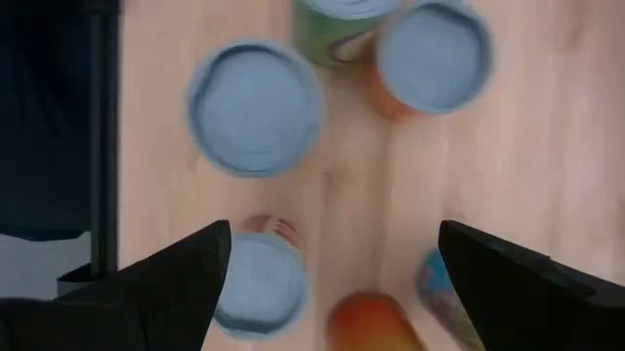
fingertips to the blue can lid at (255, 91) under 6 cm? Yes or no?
No.
